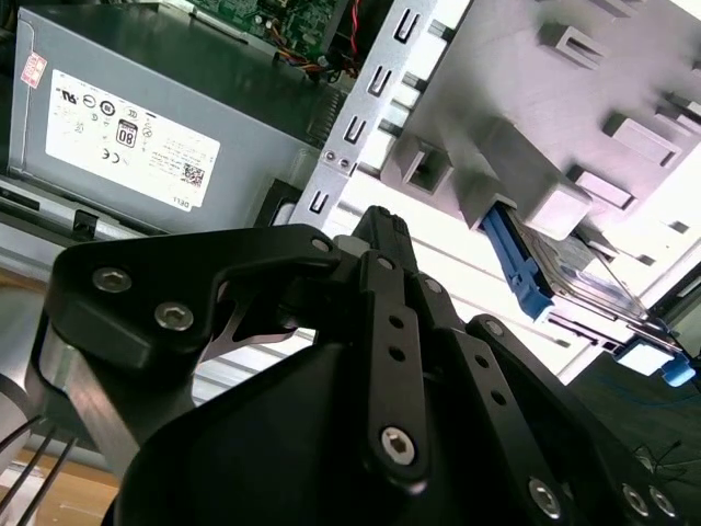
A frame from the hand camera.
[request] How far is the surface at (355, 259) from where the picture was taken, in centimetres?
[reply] approximately 13.0 cm
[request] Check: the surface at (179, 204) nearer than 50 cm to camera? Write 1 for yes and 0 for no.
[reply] 1
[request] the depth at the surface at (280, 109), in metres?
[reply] approximately 0.226 m
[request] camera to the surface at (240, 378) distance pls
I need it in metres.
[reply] approximately 0.507 m
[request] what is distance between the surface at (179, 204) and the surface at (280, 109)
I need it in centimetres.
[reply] approximately 7.2 cm
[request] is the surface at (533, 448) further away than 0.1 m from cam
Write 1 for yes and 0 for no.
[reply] 0
